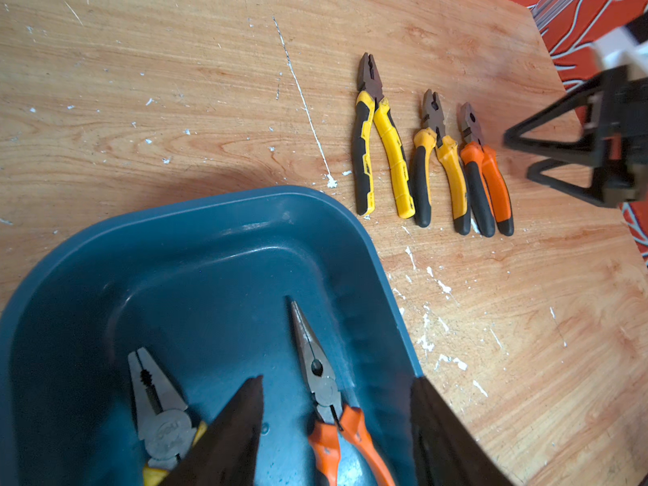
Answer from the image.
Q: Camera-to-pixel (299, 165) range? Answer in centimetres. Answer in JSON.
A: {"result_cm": 23.8}
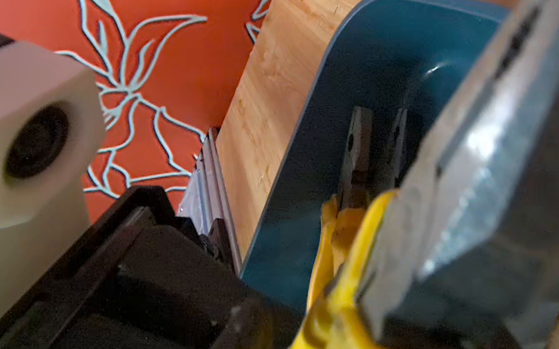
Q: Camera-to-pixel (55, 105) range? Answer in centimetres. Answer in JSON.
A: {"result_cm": 10.9}
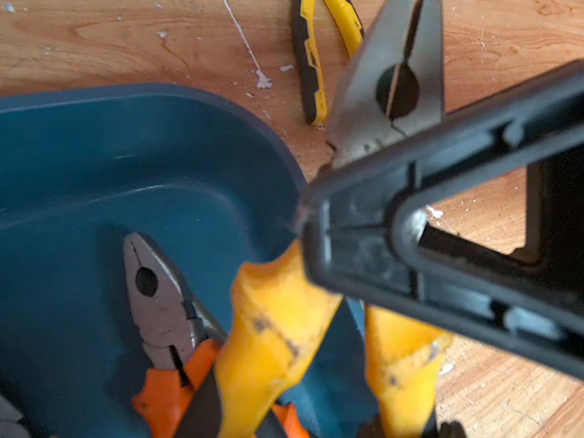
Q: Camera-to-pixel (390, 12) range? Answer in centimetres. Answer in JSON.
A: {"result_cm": 8.6}
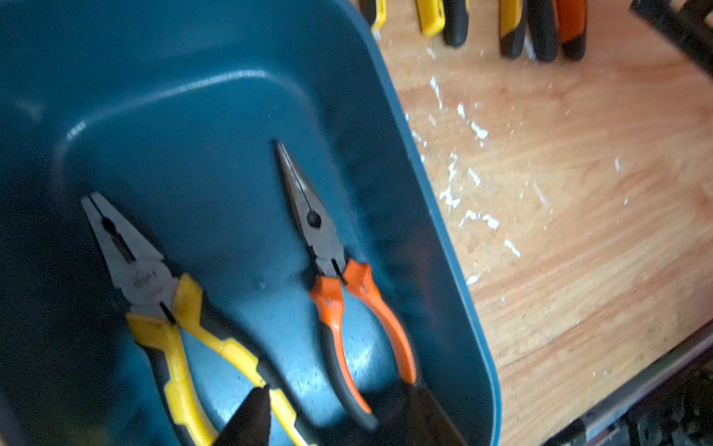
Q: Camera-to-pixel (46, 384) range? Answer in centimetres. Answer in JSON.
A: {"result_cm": 9.9}
